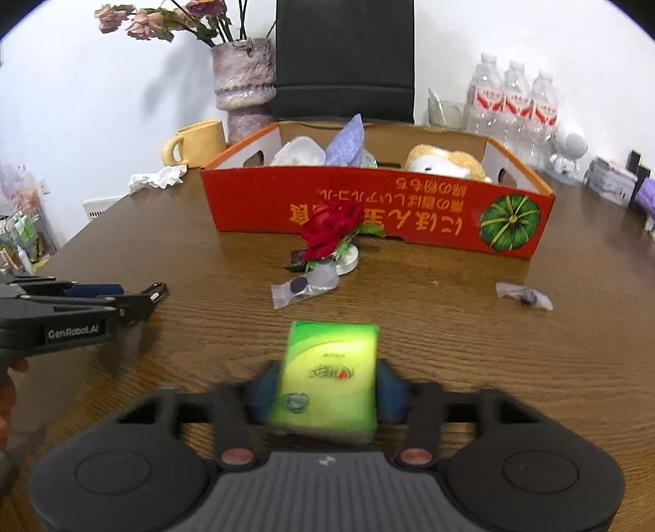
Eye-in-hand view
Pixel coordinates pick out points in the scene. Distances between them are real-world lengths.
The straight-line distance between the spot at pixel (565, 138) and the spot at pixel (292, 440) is 68.4 cm.
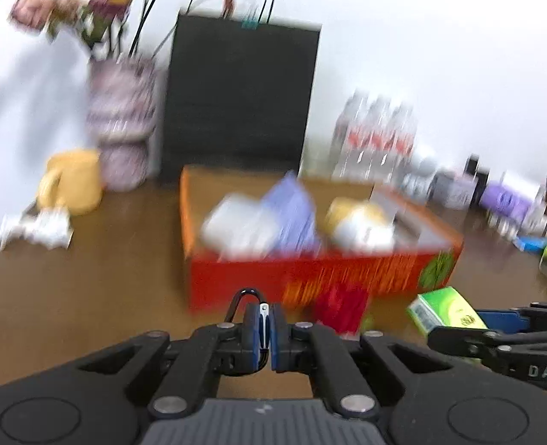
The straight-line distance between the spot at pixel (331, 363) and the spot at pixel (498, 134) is 105.8 cm.
